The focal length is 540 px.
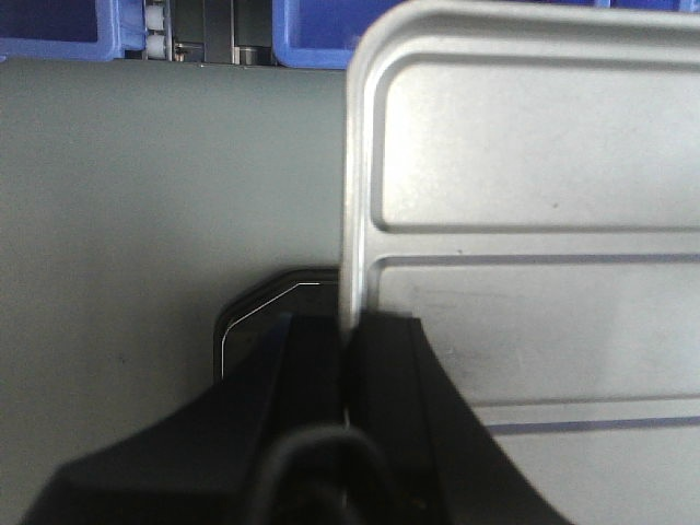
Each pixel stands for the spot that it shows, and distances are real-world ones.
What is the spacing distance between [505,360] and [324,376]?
0.066m

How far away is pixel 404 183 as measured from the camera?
0.128 metres

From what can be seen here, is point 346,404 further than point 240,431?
Yes

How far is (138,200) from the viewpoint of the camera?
0.889 meters

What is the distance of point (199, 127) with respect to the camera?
88.1cm

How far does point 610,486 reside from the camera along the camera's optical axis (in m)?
0.154

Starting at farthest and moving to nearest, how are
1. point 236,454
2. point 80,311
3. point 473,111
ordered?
point 80,311 → point 473,111 → point 236,454

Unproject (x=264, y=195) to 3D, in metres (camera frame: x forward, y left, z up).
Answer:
(0.898, 0.129, 0.081)

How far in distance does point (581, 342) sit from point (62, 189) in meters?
0.937

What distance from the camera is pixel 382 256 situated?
0.130 meters

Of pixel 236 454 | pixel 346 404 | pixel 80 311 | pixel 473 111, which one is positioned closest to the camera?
pixel 236 454

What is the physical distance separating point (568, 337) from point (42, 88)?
3.199ft

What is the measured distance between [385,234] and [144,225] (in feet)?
2.741

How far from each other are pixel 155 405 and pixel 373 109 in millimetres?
967

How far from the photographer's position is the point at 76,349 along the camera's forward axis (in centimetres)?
93.0

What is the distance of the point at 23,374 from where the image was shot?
3.129 feet

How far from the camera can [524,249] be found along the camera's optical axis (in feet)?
0.444

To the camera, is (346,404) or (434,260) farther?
(434,260)

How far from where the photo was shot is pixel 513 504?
2.40 inches

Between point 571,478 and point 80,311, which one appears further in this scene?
point 80,311

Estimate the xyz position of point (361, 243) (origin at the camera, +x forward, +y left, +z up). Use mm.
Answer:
(119, -5, 0)

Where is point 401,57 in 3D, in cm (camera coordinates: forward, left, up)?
(12.0, -1.4, 4.2)

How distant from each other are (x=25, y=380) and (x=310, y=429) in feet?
3.475
